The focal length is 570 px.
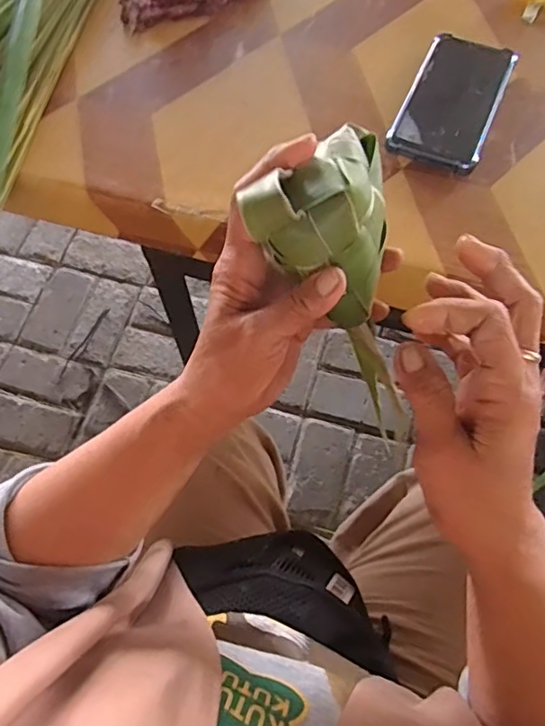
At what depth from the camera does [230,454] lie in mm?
580

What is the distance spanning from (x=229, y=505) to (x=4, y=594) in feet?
0.909

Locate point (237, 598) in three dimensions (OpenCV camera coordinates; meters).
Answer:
(-0.025, 0.171, 0.415)

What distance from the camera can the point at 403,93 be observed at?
52.6 centimetres

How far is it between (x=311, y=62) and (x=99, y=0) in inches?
9.58

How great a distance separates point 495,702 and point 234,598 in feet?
0.601

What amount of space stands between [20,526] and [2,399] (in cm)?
97.5

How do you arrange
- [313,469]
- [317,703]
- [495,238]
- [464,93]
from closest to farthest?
[317,703], [495,238], [464,93], [313,469]

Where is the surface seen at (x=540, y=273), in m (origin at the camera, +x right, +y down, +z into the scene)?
(0.211, -0.070, 0.451)

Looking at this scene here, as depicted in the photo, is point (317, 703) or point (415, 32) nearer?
point (317, 703)

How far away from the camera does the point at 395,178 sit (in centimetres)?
49.8

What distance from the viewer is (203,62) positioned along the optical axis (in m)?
0.572

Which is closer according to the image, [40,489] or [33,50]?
[40,489]

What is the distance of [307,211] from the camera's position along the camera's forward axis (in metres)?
0.261

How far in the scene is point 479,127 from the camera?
50.2 cm

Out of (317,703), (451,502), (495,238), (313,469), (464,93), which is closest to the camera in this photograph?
(451,502)

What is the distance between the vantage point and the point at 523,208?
47.9 cm

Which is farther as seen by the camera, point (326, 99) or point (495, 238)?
point (326, 99)

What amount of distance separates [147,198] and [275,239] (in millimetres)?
254

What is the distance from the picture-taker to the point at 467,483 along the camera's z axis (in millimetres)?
258

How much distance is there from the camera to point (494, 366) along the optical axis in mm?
258

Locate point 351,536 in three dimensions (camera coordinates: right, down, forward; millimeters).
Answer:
(90, 200, 657)

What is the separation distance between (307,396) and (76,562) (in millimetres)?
883
